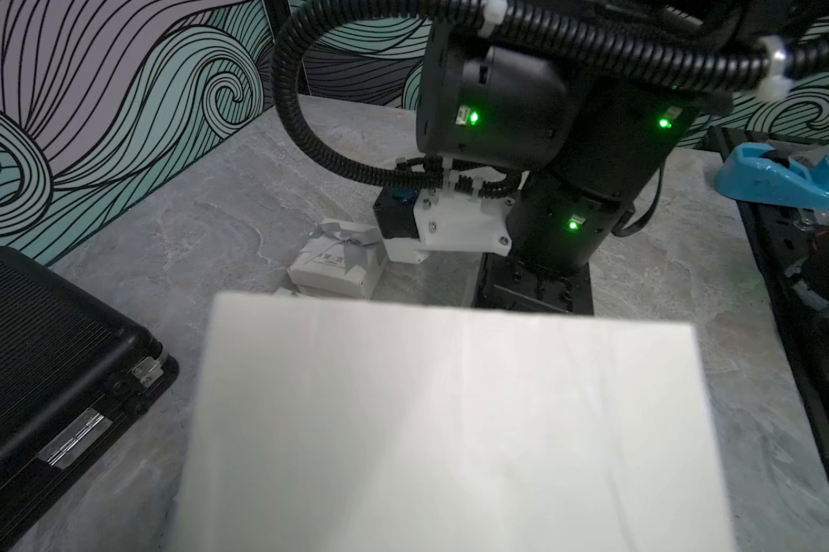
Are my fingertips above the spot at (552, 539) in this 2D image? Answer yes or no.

yes

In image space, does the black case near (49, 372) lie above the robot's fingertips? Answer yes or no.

yes

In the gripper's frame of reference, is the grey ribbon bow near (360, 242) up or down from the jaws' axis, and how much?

down by 4.5cm

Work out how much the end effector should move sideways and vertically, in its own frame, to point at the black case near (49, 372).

left by 24.7cm, then down by 7.4cm

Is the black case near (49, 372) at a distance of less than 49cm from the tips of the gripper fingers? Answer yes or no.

yes

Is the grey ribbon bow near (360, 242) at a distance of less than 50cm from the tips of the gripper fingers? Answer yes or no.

yes

